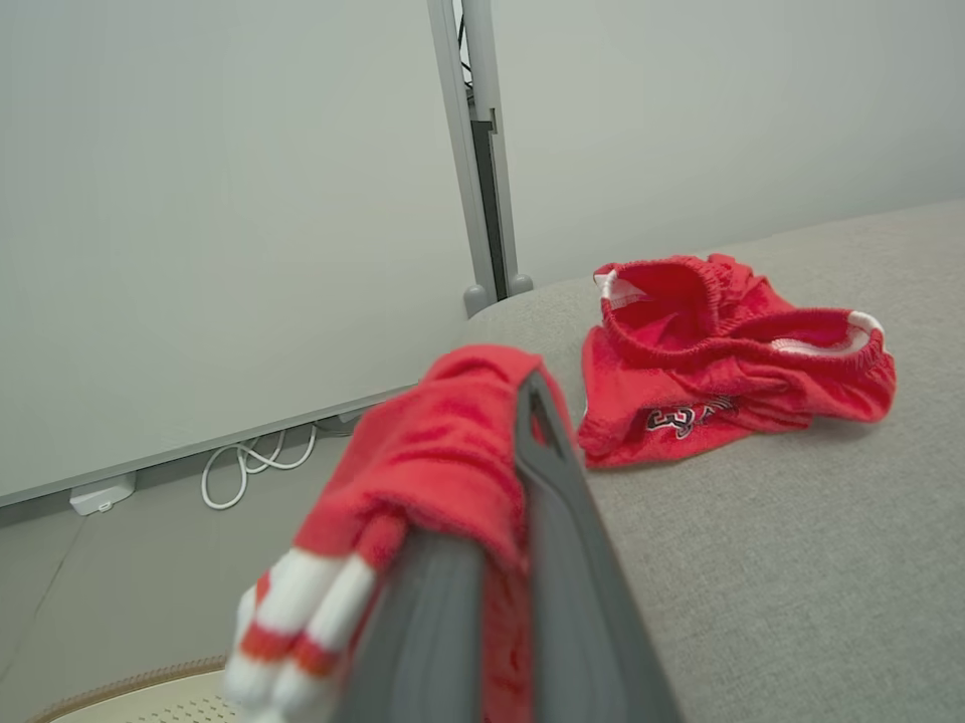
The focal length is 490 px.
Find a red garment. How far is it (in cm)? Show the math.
Position in the image: (718, 365)
Opposite edges: (583, 368), (883, 335)
Apparent span = sqrt((883 - 583)**2 + (368 - 335)**2) = 302 px
Actual span ~ 17.4 cm
Distance from the camera = focal length * actual span / apparent span = 490 * 17.4 / 302 = 28.2 cm
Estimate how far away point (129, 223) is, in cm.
62.8
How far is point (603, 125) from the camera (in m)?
0.734
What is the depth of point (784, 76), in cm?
76.4
